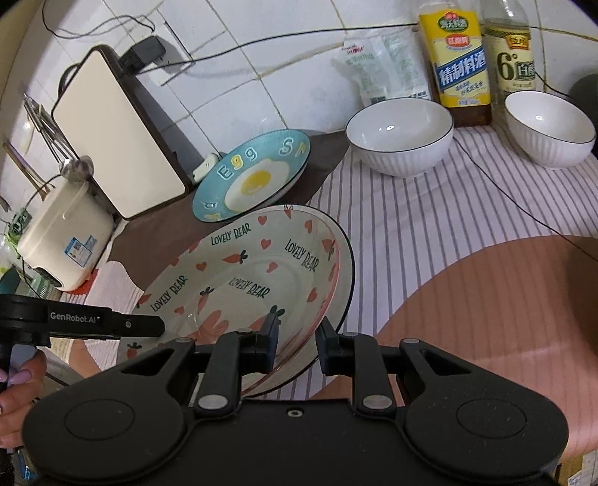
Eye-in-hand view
Question: Depth-wise, pixel column 364, row 75 or pixel column 505, row 243: which comes first?
Answer: pixel column 505, row 243

Question: Which of pixel column 201, row 300 or pixel column 313, row 191 is the shorter distance from the camera?
Answer: pixel column 201, row 300

Question: Is the camera more than 71 centimeters away from pixel column 321, row 49?
Answer: no

Question: Work out whether pixel column 533, row 226 or pixel column 353, row 147 is the more distant one.
Answer: pixel column 353, row 147

